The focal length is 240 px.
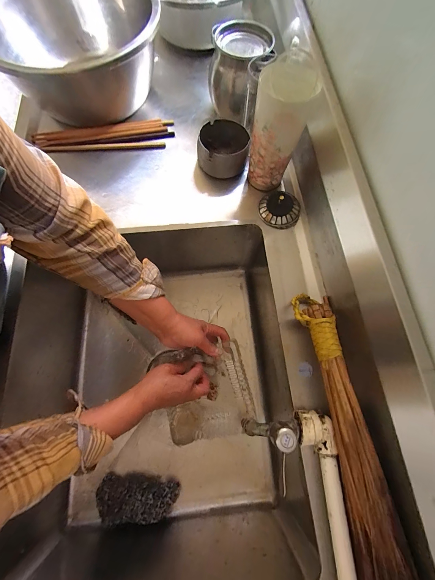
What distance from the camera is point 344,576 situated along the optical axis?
27.3cm

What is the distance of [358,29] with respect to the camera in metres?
0.41

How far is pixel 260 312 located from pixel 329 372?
0.30m

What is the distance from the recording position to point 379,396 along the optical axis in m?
0.30

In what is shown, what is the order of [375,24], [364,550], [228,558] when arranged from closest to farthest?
[364,550]
[228,558]
[375,24]

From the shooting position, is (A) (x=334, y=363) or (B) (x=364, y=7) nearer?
(A) (x=334, y=363)

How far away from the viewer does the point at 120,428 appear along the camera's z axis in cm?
34.9

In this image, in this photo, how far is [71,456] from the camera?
29.1cm

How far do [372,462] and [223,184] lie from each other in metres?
0.48

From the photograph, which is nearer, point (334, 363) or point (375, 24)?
point (334, 363)

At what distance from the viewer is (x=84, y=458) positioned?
0.988 feet

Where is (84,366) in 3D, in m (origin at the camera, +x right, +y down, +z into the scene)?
(-0.296, 0.171, 0.537)

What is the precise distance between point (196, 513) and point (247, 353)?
1.019ft

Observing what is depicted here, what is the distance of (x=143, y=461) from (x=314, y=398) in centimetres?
37.2

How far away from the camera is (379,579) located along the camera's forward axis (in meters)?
0.24

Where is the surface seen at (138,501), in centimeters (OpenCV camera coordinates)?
(-14.1, 37.7, 42.9)

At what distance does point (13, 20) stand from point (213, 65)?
38.6 centimetres

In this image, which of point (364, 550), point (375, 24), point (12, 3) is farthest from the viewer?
point (12, 3)

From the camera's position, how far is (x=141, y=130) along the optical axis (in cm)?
49.8

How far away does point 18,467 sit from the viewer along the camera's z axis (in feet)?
0.85

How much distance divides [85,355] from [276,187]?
544mm

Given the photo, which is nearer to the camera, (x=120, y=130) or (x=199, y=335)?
(x=199, y=335)

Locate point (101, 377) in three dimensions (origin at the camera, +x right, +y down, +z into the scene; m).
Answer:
(-0.257, 0.193, 0.532)
